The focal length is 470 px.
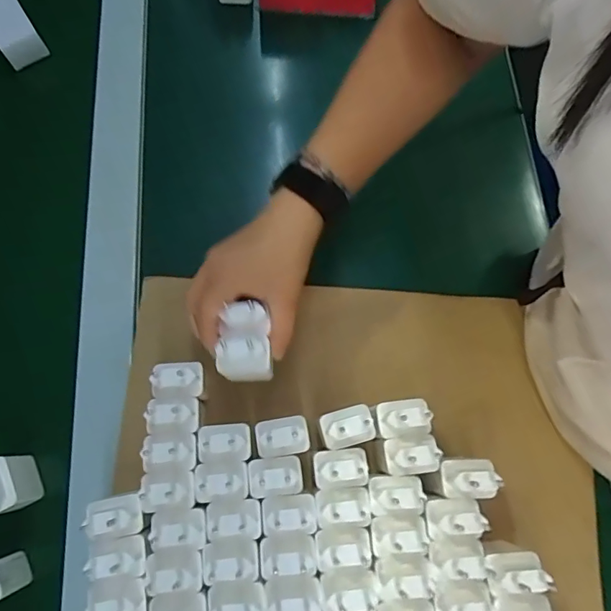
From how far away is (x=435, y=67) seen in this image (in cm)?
34.8

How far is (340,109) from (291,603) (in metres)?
0.346

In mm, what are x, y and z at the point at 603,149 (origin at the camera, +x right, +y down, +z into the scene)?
(121, -63, 195)

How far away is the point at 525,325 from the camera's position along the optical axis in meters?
0.426

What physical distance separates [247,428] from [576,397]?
23.5 cm

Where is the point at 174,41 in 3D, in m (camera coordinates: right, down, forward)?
(-0.200, -0.400, 0.692)

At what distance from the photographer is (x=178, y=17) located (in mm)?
664

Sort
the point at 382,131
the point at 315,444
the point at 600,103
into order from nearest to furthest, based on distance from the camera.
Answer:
the point at 600,103 < the point at 382,131 < the point at 315,444

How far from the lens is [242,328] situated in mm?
338

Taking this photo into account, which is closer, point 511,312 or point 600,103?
point 600,103

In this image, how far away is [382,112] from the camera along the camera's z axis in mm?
350

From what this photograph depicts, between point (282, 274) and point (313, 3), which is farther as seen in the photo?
point (313, 3)

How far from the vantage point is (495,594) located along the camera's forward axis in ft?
1.098

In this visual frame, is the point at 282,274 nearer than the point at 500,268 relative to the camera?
Yes

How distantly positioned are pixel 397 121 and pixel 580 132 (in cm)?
18.0

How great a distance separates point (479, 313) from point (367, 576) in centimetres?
24.3

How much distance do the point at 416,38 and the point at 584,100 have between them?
0.182 m

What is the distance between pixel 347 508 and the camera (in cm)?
32.6

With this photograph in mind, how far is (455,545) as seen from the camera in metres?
0.342

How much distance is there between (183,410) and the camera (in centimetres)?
34.0

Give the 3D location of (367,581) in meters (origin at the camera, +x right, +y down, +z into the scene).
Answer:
(0.043, 0.194, 0.332)

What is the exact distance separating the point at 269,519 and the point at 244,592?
0.183 ft

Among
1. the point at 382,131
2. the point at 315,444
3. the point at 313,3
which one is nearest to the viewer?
the point at 382,131
